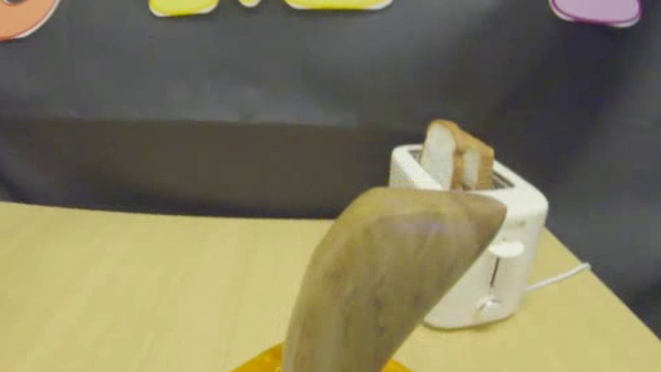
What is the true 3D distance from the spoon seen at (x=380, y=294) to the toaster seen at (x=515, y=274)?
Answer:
Approximately 352 mm.
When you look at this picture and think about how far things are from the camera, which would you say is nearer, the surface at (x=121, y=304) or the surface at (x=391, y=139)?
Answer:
The surface at (x=121, y=304).
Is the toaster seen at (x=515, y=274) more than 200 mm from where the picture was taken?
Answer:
Yes.
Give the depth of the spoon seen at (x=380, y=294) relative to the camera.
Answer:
Approximately 76 mm.
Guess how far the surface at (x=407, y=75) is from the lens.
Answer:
Approximately 525 mm.
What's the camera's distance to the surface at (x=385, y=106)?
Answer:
Approximately 548 mm.
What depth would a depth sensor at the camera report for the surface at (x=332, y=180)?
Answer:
Approximately 617 mm.
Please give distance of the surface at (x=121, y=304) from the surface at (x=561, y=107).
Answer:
Approximately 636 mm.
